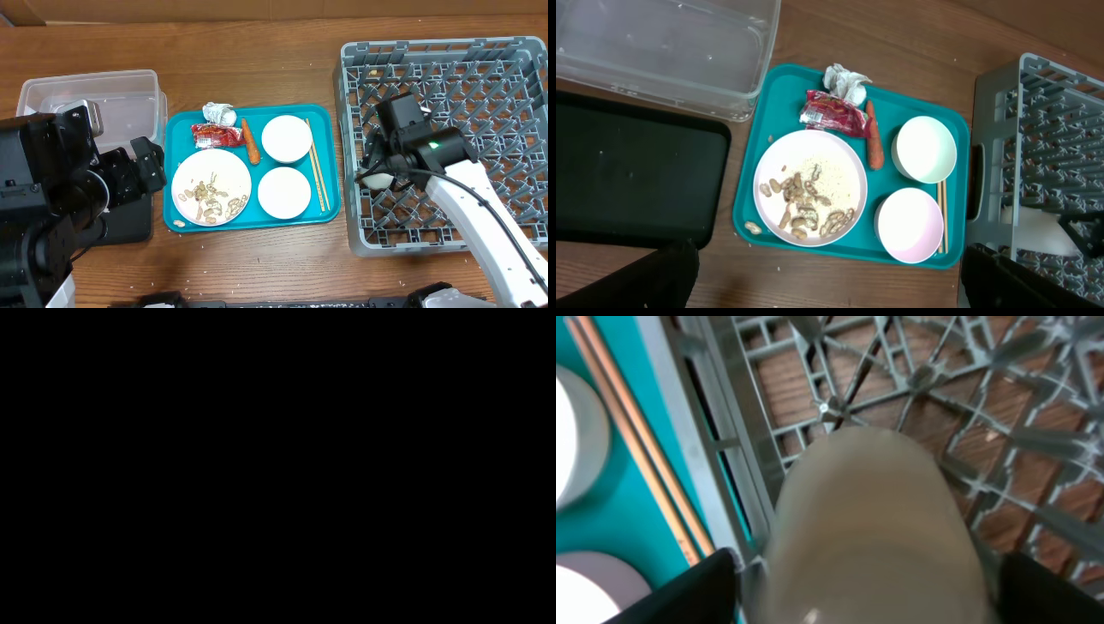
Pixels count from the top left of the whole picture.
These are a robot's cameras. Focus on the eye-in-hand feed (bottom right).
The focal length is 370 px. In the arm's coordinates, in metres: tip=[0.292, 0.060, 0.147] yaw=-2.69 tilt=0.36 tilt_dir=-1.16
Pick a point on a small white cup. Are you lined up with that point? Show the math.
Small white cup: at (870, 537)
Where the gripper would land: (867, 569)
Offset right in the picture ≈ 0.001 m
Offset up in the picture ≈ 0.014 m
Picture right, in the arm's axes = (cos(yaw), sin(yaw)) = (cos(-2.69), sin(-2.69)) = (-0.900, -0.436)
Picture up, in the arm's axes = (-sin(yaw), cos(yaw)) = (0.436, -0.900)
Move = offset right × picture right + offset up × picture up = 0.001 × (-0.900, -0.436) + 0.014 × (0.436, -0.900) = (0.005, -0.013) m
Target = tip + move = (0.292, 0.060) + (0.005, -0.013) = (0.297, 0.047) m
Length of the move = √(0.005² + (-0.013)²) = 0.014 m
Lined up (within 0.02 m)? 0.014 < 0.02, so yes
